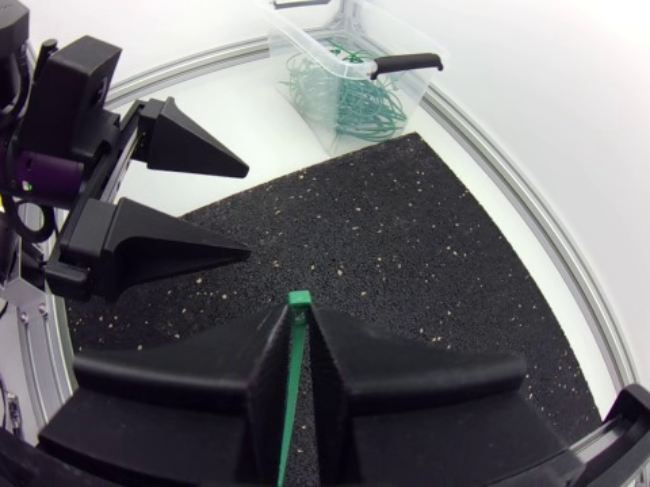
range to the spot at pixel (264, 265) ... 0.346 meters.
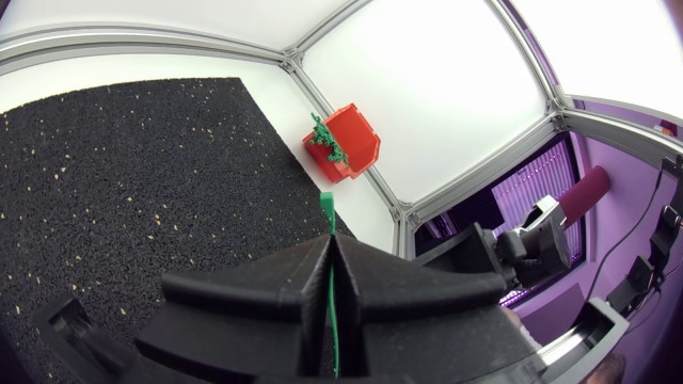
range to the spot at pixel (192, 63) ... 0.376 meters.
